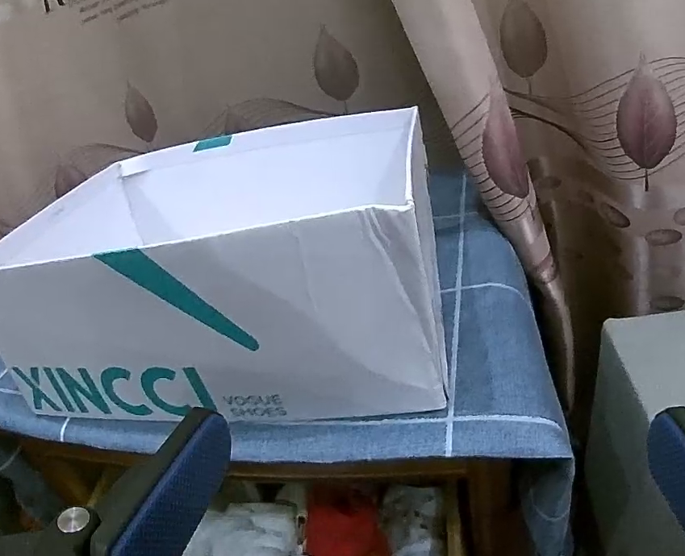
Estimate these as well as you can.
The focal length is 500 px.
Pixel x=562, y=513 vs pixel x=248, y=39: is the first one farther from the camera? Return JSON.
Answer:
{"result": false}
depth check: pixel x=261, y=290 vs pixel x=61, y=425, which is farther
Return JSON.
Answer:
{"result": "pixel x=61, y=425"}
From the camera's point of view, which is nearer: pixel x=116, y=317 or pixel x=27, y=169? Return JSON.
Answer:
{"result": "pixel x=116, y=317"}
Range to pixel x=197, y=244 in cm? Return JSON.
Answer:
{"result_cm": 21.0}
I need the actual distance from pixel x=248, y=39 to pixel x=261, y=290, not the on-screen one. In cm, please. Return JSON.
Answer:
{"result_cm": 42.9}
